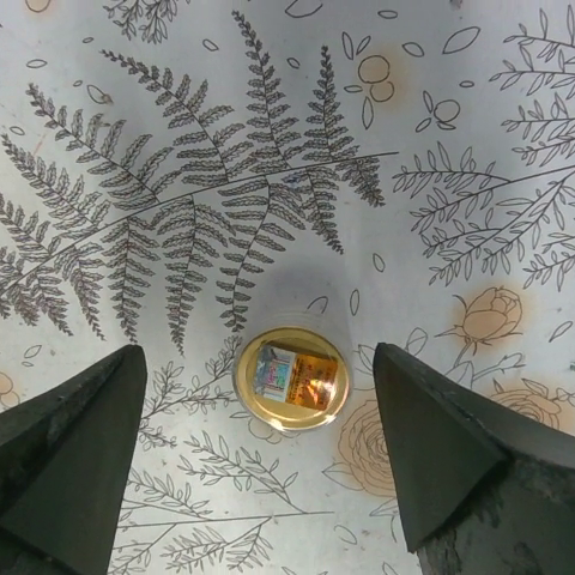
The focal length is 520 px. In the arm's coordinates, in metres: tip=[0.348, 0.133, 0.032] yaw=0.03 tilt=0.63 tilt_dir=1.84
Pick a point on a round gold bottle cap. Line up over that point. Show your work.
Round gold bottle cap: pixel (289, 365)
Spot straight below the gripper: (268, 336)
Gap right in the image ≈ 0.008 m
Gap up in the image ≈ -0.008 m
Image right, in the arm's axes = (cos(yaw), sin(yaw)) = (cos(0.03), sin(0.03)) = (1.000, 0.030)
Image up, in the arm's axes = (-sin(yaw), cos(yaw)) = (-0.030, 1.000)
Move = gap right · image right + gap up · image up = 0.008 · (1.000, 0.030) + (-0.008) · (-0.030, 1.000) = (0.008, -0.008) m
Target = tip + move = (0.348, 0.133) + (0.008, -0.008) = (0.356, 0.125) m
Length of the move = √(0.008² + (-0.008)²) = 0.011 m
Lined up already (within 0.02 m)? 0.011 < 0.02, so yes
